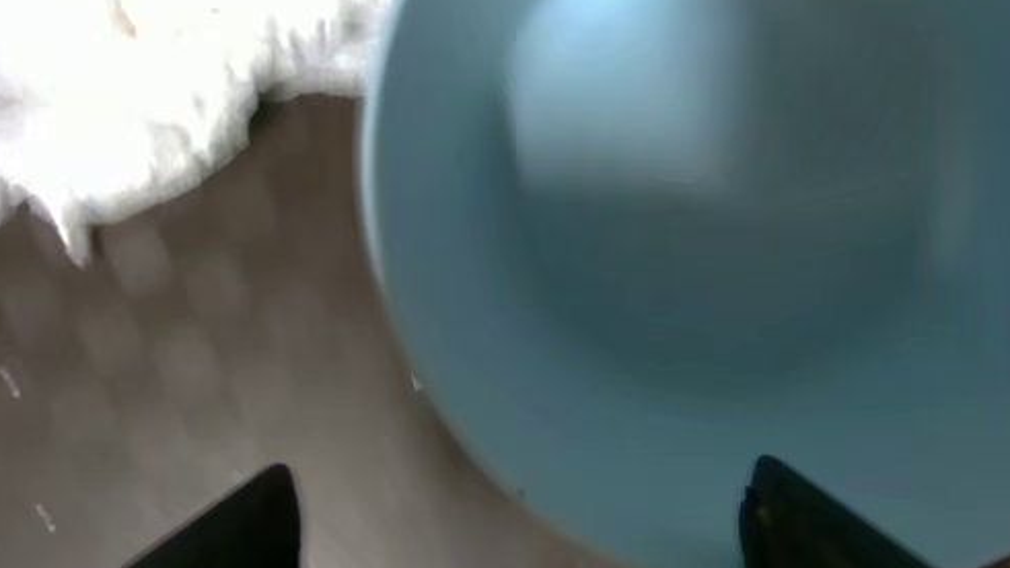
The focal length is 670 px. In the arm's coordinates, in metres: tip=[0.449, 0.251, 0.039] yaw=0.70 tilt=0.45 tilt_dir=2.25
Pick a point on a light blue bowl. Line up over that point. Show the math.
Light blue bowl: pixel (770, 155)
Going straight down, the gripper lands at: (508, 447)
Error right in the picture ~ 0.054 m
Error up in the picture ~ 0.061 m
Picture right, in the arm's axes = (cos(yaw), sin(yaw)) = (cos(0.70), sin(0.70)) = (0.765, 0.644)
Picture up, in the arm's axes = (-sin(yaw), cos(yaw)) = (-0.644, 0.765)
Move = error right * picture right + error up * picture up = 0.054 * (0.765, 0.644) + 0.061 * (-0.644, 0.765) = (0.002, 0.081) m
Goal = tip + move = (0.449, 0.251) + (0.002, 0.081) = (0.451, 0.332) m
Length of the move = sqrt(0.002**2 + 0.081**2) = 0.081 m
Already lined up (within 0.02 m)? 0.081 >= 0.02, so no
